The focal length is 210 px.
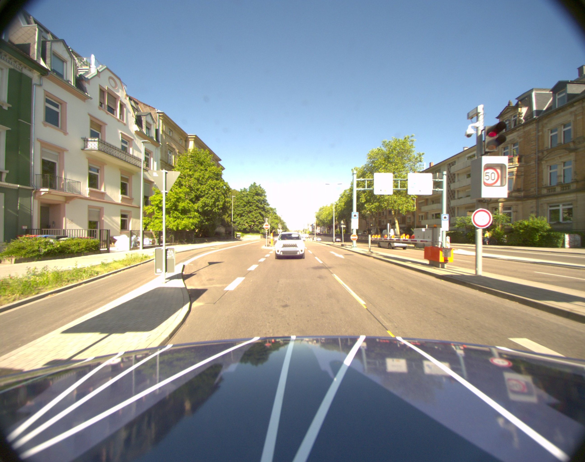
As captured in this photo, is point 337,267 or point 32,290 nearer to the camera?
point 32,290

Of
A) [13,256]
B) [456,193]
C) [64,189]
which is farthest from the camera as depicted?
[456,193]

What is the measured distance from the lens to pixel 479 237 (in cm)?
2663

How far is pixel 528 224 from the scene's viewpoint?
2065cm

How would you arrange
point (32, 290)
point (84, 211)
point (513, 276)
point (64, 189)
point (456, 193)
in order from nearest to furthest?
point (32, 290), point (513, 276), point (64, 189), point (84, 211), point (456, 193)

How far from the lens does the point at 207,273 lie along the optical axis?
8337mm

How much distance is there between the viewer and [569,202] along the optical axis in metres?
20.3

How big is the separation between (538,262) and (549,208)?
16759 millimetres

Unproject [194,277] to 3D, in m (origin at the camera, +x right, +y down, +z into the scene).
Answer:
(-3.69, 1.65, 7.67)

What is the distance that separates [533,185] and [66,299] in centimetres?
3804

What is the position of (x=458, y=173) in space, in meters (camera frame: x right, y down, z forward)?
(26.90, -9.79, 33.54)

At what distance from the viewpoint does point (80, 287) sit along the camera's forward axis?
614 cm

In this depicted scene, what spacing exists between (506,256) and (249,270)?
1878 centimetres

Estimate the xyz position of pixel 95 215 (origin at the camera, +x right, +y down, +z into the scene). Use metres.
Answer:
(-17.13, -1.50, 17.77)

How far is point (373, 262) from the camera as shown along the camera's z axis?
38.3 ft

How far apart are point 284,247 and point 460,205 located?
3397 cm

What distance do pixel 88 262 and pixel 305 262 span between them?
11.4 meters

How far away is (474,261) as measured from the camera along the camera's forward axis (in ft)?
43.5

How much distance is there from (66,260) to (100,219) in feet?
29.1

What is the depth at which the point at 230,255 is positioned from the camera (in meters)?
15.2

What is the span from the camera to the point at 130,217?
21.3 meters

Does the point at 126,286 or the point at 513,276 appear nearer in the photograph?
the point at 126,286

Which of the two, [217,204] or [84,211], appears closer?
[84,211]
